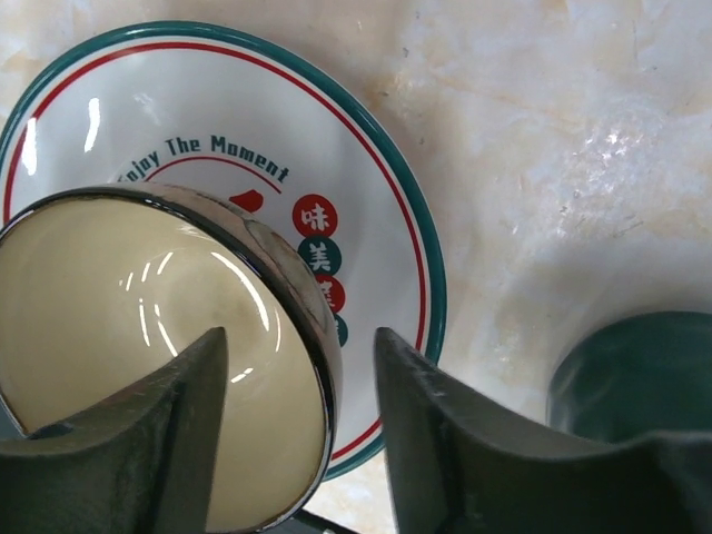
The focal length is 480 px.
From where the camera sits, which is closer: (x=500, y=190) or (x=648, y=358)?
(x=648, y=358)

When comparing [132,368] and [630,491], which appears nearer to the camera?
[630,491]

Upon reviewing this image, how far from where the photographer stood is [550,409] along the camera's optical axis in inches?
7.45

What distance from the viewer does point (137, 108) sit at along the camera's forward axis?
0.18 m

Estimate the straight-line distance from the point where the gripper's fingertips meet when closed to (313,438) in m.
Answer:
0.04

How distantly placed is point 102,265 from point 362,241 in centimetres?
10.1

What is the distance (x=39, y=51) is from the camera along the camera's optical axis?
0.19m

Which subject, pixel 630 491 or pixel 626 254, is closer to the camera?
pixel 630 491

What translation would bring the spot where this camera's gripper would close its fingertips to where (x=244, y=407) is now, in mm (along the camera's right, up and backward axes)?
(-28, -36, -43)

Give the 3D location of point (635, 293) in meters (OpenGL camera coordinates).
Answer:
(0.100, -0.009, -0.180)

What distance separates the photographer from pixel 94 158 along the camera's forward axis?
7.65 inches

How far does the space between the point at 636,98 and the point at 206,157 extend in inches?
5.96

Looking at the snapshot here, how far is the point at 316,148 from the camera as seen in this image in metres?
0.17

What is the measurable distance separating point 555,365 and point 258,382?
118mm

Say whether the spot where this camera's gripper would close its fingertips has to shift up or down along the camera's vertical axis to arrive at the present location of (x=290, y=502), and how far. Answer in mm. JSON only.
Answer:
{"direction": "down", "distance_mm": 57}

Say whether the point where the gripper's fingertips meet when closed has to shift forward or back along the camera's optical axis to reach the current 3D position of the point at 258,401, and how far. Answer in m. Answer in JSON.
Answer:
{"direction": "forward", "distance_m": 0.041}

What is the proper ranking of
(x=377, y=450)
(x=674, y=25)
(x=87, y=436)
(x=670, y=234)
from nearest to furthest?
(x=87, y=436) < (x=674, y=25) < (x=670, y=234) < (x=377, y=450)

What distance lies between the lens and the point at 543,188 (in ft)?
0.57

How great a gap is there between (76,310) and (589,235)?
0.20 meters

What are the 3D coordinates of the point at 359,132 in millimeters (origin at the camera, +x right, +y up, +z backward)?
(1, 43, -157)

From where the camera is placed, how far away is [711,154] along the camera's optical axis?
0.16m

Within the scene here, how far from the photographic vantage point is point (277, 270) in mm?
135

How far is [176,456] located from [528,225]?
143mm

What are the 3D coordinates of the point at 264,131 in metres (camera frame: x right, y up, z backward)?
(-0.034, 0.050, -0.176)

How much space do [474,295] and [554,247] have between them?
0.110ft

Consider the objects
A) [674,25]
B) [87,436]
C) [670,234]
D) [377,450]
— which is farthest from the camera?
[377,450]

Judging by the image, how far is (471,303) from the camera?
0.635 feet
